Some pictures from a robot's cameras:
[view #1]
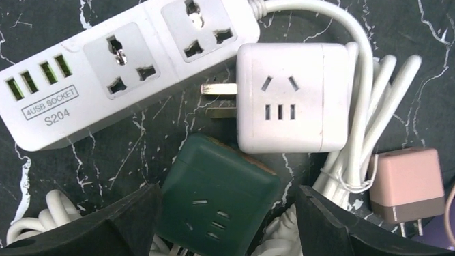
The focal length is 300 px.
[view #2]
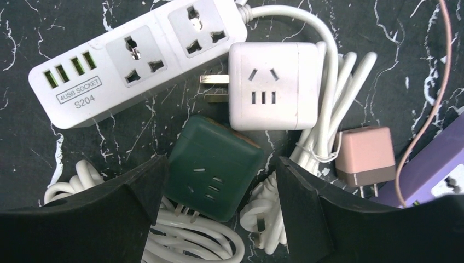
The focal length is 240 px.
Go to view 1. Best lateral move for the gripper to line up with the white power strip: left.
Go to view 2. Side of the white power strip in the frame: left.
